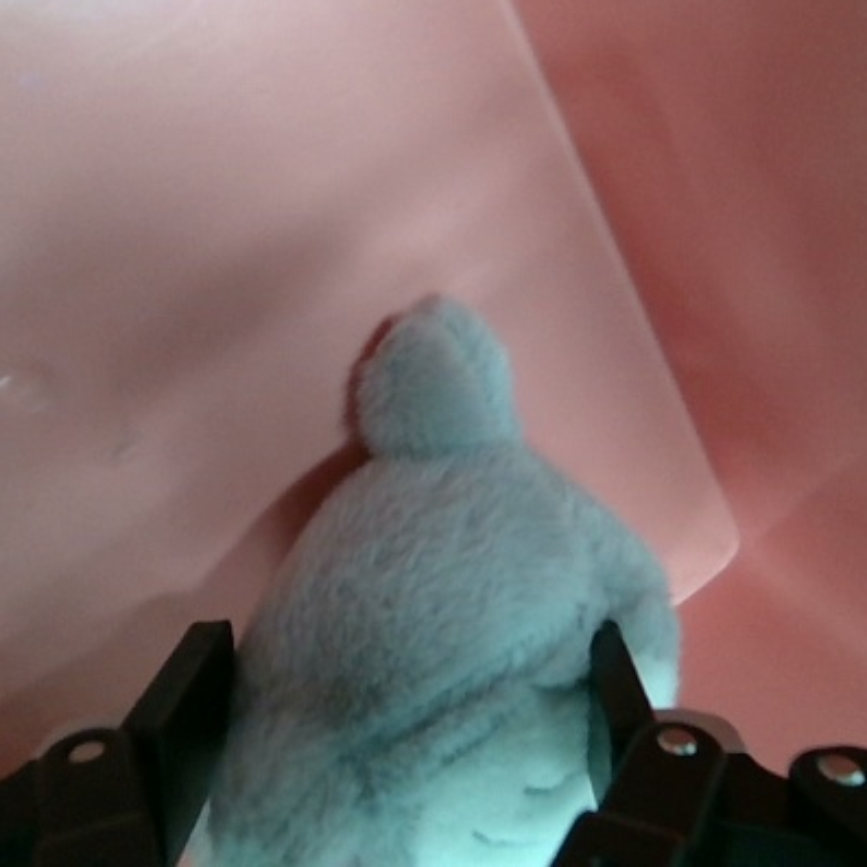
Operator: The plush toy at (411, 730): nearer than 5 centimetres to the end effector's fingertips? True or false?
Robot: true
